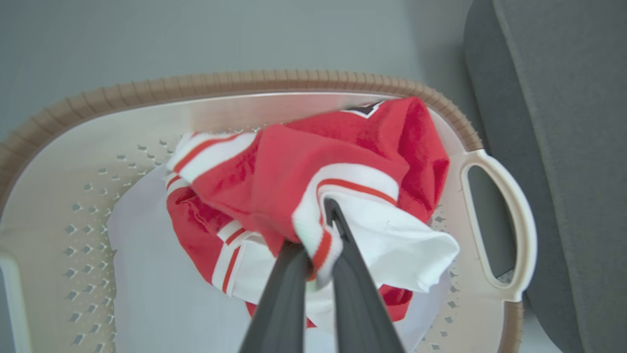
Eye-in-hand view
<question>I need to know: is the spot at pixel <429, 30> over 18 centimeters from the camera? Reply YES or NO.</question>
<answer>YES.</answer>
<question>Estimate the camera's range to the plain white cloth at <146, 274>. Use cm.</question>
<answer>Roughly 18.0 centimeters.</answer>
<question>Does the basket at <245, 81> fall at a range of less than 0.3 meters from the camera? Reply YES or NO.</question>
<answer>YES.</answer>
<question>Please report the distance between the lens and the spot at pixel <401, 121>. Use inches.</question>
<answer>Roughly 7.0 inches.</answer>
